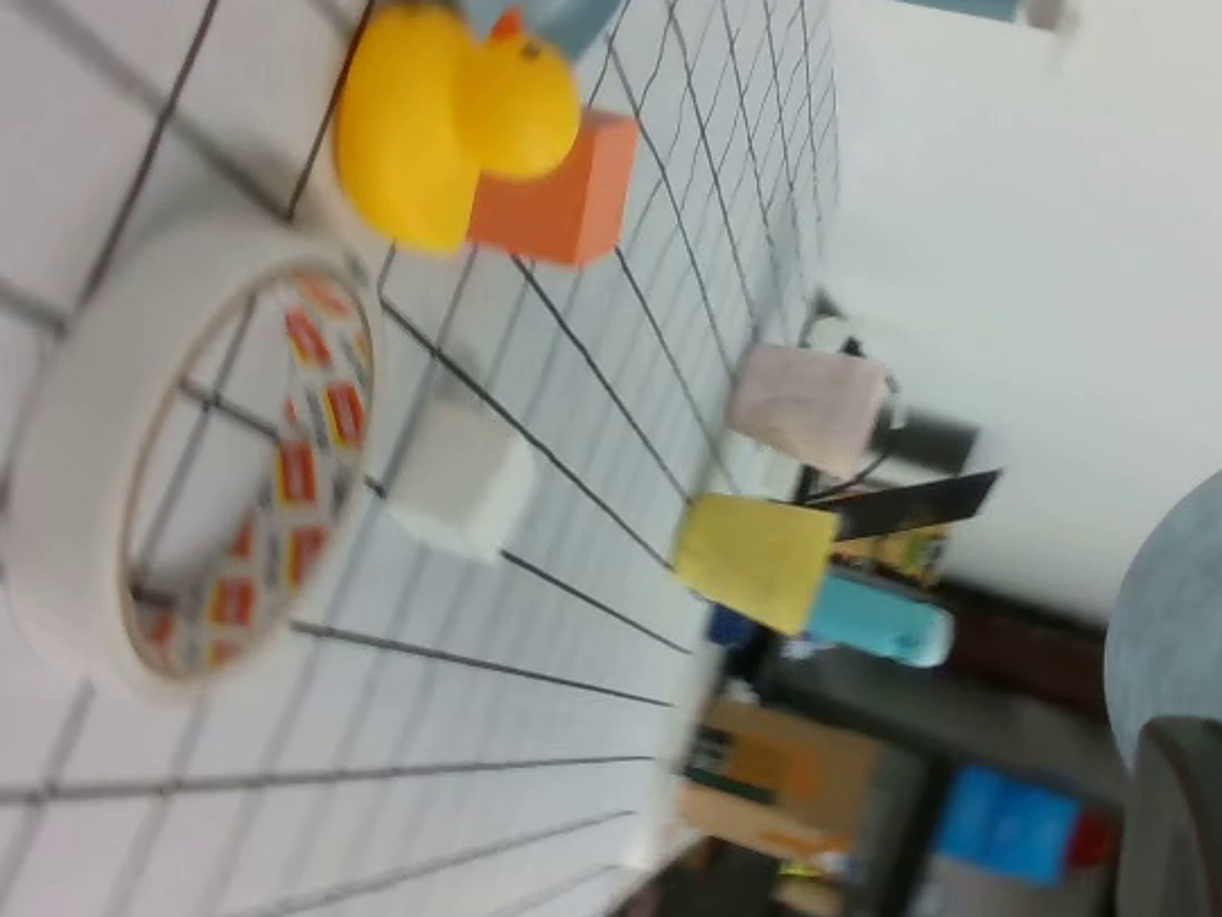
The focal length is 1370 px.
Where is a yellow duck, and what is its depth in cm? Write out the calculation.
Pixel: (443, 107)
Edges: (337, 122), (574, 136)
Span in pixels = √((574 - 337)² + (136 - 122)²) = 237 px
Physical span ≈ 4.8 cm
Depth = focal length × physical span / span in pixels = 1370 × 4.8 / 237 = 27.7 cm
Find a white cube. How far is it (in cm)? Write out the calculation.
Pixel: (459, 493)
Edges: (438, 547), (491, 413)
Span in pixels = √((491 - 438)² + (547 - 413)²) = 144 px
Physical span ≈ 4.0 cm
Depth = focal length × physical span / span in pixels = 1370 × 4.0 / 144 = 38.1 cm
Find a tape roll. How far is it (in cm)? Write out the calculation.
Pixel: (114, 385)
Edges: (105, 677), (284, 228)
Span in pixels = √((284 - 105)² + (677 - 228)²) = 483 px
Physical span ≈ 8.5 cm
Depth = focal length × physical span / span in pixels = 1370 × 8.5 / 483 = 24.1 cm
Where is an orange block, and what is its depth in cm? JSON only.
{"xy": [565, 215], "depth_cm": 34.4}
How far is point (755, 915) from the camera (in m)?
2.288
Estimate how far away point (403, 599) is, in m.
0.404
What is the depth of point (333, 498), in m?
0.301
